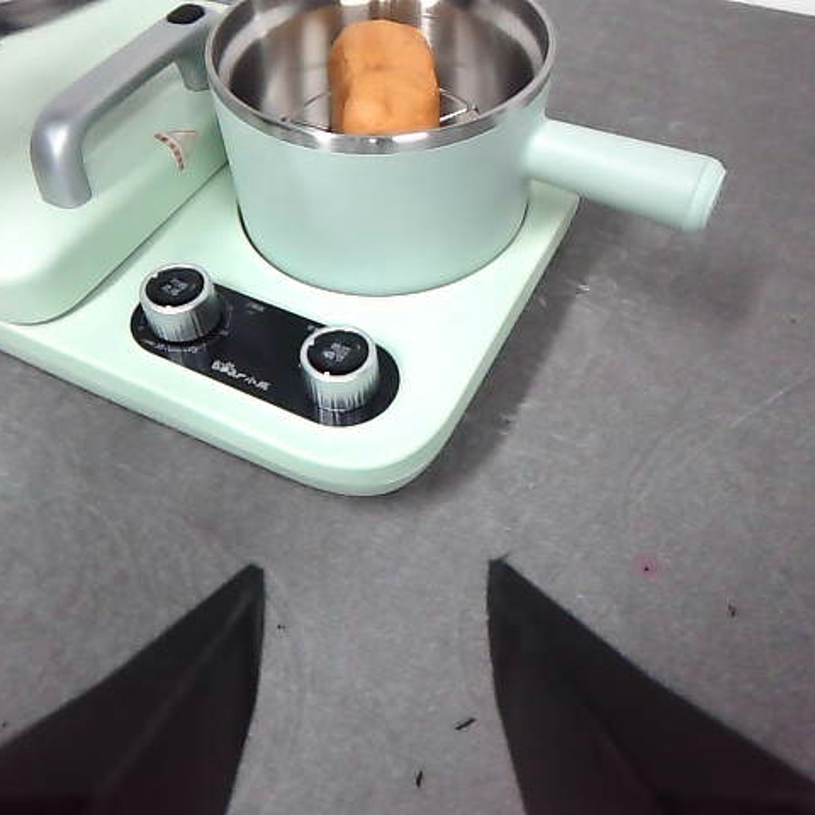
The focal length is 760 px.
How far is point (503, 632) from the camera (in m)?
0.10
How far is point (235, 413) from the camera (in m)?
0.33
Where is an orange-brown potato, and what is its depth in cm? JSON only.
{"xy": [379, 77], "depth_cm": 33.6}
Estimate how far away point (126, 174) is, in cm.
37.8
